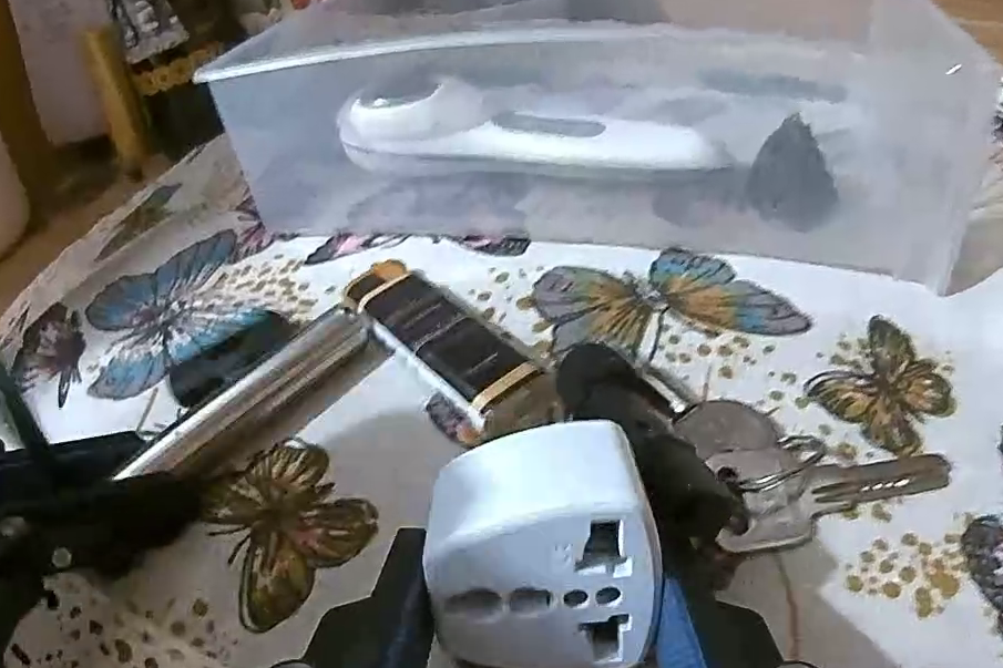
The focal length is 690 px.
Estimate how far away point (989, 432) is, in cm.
14.4
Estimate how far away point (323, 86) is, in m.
0.196
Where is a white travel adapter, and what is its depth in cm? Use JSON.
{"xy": [540, 523], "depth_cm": 9.8}
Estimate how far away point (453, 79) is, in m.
0.186
